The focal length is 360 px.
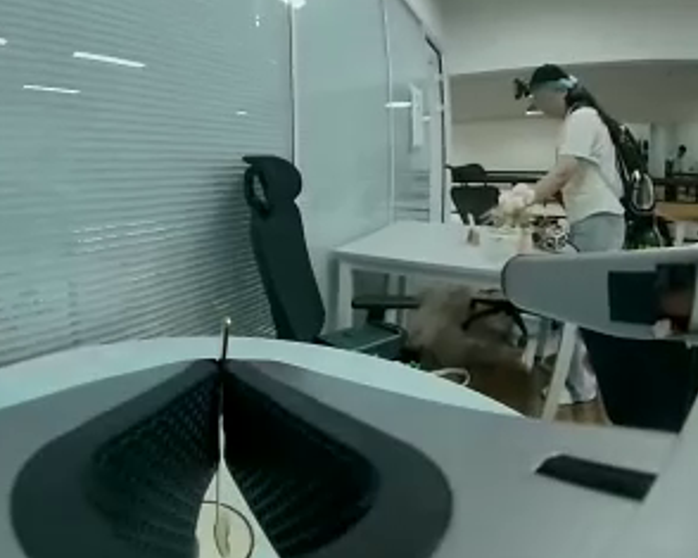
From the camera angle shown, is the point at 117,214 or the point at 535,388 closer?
the point at 117,214

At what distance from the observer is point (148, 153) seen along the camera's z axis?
0.686 metres

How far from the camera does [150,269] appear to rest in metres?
0.766

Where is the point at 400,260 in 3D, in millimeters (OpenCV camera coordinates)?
(202, -72, 1488)

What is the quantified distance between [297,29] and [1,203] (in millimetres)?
1161

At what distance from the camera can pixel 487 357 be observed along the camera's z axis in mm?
2289

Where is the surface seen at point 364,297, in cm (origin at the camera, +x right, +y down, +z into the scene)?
(5.7, 7.0, 138.6)

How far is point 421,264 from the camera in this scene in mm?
1453

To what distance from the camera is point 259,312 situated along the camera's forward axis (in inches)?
47.10

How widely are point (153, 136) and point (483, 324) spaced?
8.473 ft

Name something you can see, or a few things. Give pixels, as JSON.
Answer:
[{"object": "cup", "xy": [224, 535]}, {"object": "thin spoon", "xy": [229, 343]}, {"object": "office chair", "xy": [290, 241]}, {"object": "person", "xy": [580, 169]}]

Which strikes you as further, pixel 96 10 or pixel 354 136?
pixel 354 136

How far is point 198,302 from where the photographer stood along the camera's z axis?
0.929 m

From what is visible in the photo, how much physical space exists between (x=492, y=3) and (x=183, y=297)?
4294 mm

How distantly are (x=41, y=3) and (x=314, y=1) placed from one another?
113.5 centimetres

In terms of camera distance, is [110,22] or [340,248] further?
[340,248]

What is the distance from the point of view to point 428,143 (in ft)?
10.017

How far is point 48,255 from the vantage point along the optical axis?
0.531 meters
